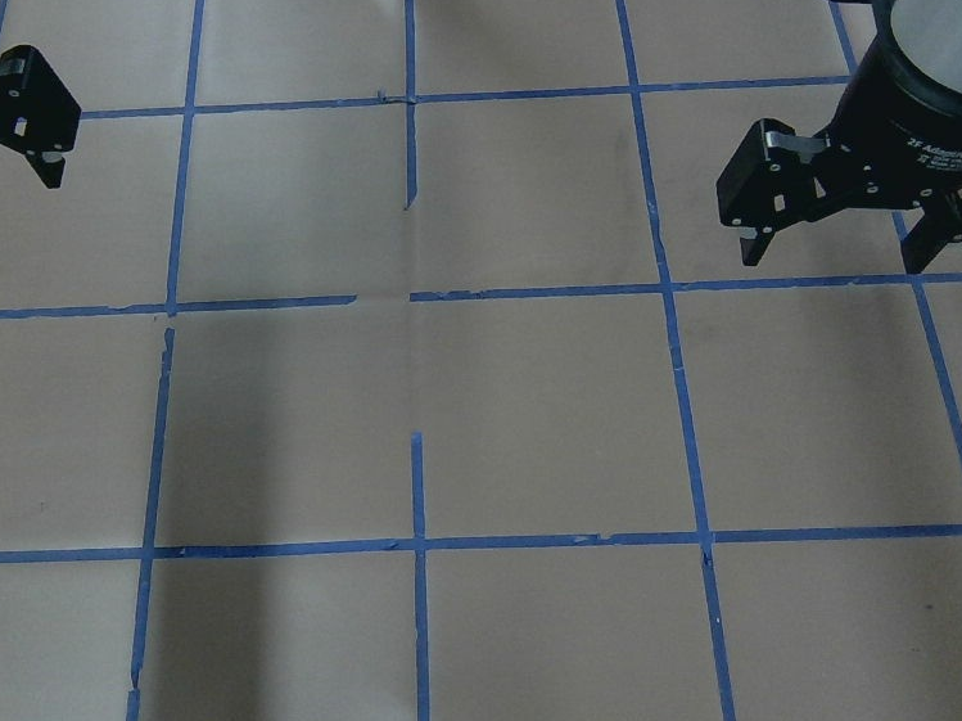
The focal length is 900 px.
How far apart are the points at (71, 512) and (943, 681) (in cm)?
74.8
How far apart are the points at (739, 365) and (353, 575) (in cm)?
40.3
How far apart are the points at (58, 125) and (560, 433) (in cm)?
52.1
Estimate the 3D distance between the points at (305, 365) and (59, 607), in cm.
30.1
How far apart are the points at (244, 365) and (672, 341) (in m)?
0.409
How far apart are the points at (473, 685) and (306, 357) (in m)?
0.329
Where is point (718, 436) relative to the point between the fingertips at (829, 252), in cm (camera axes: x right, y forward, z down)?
3.7, 28.2, 14.7
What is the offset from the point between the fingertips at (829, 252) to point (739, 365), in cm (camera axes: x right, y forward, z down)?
6.6, 31.0, 8.5
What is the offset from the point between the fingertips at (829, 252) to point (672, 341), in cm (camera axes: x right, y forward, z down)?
0.8, 32.4, 6.3
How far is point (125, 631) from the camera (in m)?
0.769
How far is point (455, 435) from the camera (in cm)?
82.6
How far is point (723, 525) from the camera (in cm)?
77.8
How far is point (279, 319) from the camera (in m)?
0.879
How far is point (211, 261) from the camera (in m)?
0.911
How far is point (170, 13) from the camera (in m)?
1.049
